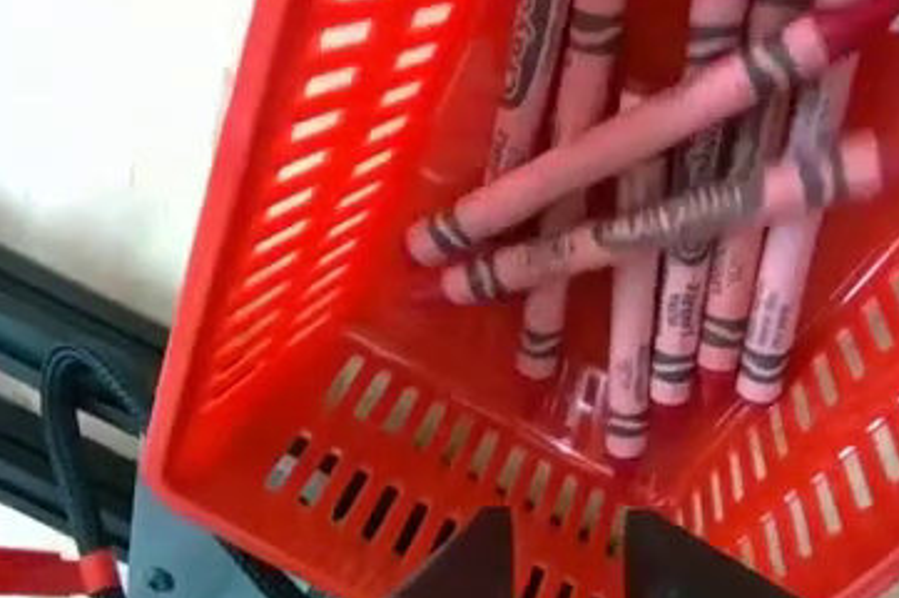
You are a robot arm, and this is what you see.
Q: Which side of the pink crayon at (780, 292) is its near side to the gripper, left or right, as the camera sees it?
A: Left
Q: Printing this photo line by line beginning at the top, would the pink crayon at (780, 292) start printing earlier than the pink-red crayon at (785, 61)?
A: No
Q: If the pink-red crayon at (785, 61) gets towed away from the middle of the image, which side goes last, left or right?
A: Left
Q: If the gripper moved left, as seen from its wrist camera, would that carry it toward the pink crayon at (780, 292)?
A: No
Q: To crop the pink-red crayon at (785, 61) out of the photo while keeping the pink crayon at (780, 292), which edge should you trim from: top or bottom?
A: Top
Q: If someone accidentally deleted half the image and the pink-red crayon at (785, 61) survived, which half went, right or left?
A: Left
